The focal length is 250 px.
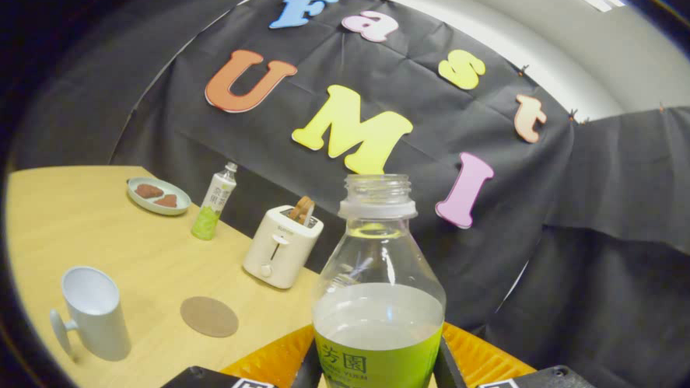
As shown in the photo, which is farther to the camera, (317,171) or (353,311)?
(317,171)

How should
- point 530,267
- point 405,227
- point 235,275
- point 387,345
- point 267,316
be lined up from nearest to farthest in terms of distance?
point 387,345 < point 405,227 < point 267,316 < point 235,275 < point 530,267

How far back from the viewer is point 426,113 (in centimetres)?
87.2

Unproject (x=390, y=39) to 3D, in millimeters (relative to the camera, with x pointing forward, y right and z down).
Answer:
(875, 157, -788)

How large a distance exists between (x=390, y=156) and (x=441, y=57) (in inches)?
24.08

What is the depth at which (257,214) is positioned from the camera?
79.4cm

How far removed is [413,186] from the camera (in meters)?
0.84

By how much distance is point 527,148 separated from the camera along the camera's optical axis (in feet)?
2.81

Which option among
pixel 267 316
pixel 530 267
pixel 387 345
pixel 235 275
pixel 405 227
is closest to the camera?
pixel 387 345

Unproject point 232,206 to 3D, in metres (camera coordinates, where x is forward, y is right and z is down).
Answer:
(0.789, -0.384, 0.036)

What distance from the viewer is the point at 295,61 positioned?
0.83m

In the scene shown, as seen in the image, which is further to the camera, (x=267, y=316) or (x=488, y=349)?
(x=267, y=316)

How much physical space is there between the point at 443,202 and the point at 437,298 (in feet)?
2.62

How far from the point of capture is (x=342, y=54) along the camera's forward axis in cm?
85.8

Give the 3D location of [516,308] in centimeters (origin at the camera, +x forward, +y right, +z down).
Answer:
(67.4, 63.3, 47.5)

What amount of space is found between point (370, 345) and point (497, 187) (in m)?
0.95

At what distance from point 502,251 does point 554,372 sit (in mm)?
948

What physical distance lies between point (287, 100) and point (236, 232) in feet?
1.77

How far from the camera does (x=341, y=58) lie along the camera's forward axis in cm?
85.7

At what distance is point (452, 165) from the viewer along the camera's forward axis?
0.85 metres

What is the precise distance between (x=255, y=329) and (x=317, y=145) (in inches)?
25.83

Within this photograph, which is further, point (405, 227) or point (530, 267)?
point (530, 267)

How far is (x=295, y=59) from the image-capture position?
32.86 inches
